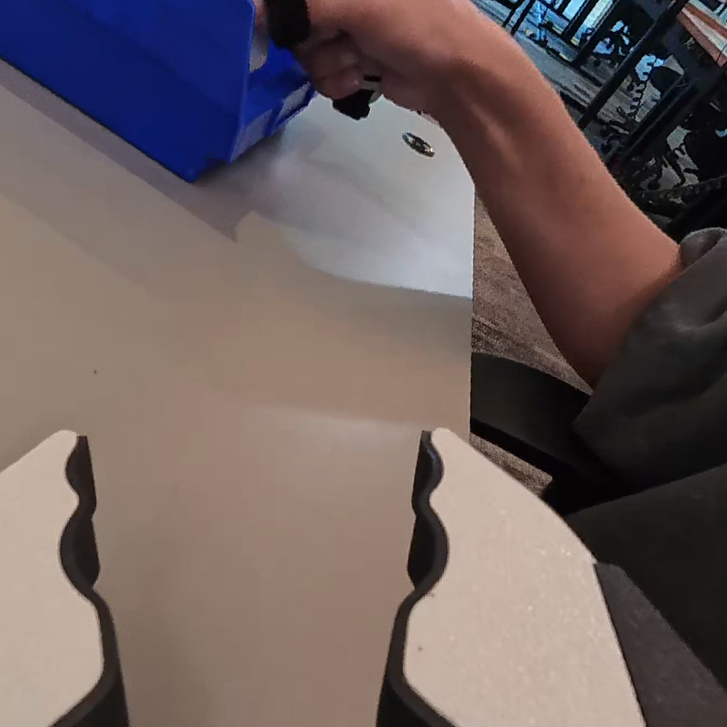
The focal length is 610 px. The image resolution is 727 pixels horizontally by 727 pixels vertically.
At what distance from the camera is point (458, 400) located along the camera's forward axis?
0.38m

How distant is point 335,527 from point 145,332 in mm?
124

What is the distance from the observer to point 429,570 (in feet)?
0.31

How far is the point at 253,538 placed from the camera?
0.23 m

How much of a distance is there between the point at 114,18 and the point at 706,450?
1.337 feet

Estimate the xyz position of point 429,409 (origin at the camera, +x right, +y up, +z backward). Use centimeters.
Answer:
(3.4, -2.9, -35.4)

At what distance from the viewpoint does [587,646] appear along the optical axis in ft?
0.25

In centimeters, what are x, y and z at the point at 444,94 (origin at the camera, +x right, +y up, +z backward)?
(4.2, 15.3, -41.4)

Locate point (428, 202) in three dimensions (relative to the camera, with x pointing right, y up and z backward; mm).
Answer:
(47, 125, -557)

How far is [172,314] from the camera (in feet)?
0.97

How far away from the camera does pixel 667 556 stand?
0.33m

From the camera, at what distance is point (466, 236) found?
0.55m

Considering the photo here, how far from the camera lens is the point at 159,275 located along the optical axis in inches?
12.35

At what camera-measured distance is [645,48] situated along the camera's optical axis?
358.6cm
